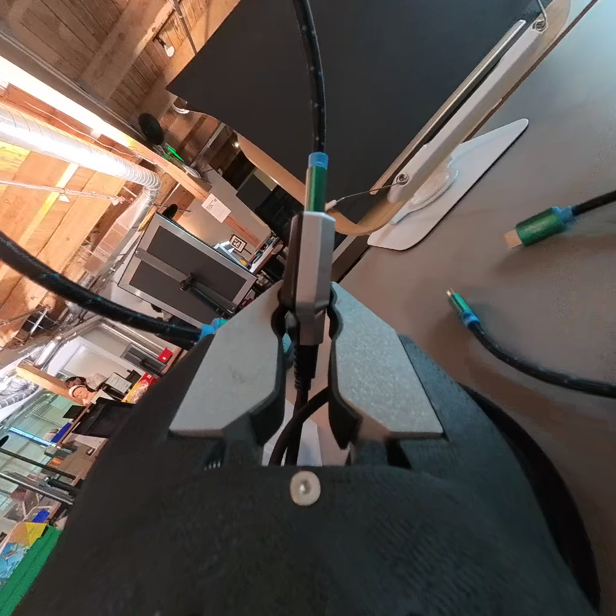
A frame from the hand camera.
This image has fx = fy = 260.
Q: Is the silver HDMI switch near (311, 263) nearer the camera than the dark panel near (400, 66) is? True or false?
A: True
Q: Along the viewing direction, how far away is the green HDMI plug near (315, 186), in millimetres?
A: 126 mm
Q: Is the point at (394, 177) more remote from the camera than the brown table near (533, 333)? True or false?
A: True
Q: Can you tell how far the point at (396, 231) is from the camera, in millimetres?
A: 420 mm
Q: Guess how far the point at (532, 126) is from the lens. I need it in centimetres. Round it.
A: 32 cm
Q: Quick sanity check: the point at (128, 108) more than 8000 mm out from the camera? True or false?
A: False
